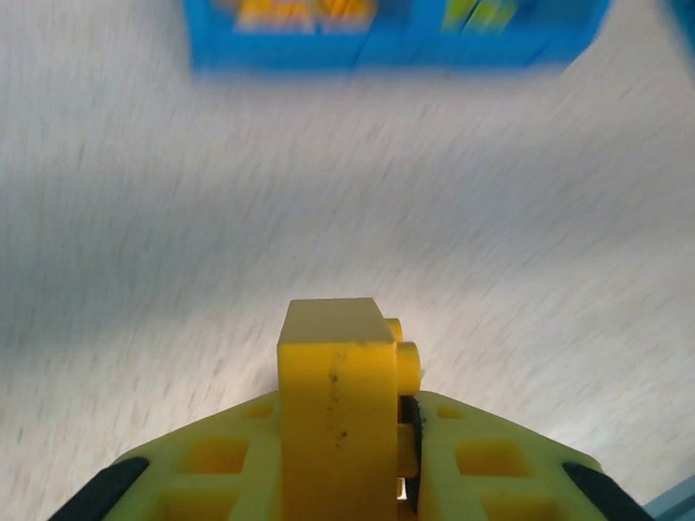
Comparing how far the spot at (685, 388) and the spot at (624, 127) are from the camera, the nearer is the spot at (685, 388).
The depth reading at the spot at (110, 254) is 25.3cm.
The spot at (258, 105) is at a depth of 30.4cm.
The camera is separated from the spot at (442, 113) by 34.6cm.
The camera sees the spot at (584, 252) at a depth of 34.8cm.
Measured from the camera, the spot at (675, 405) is 33.3cm away.
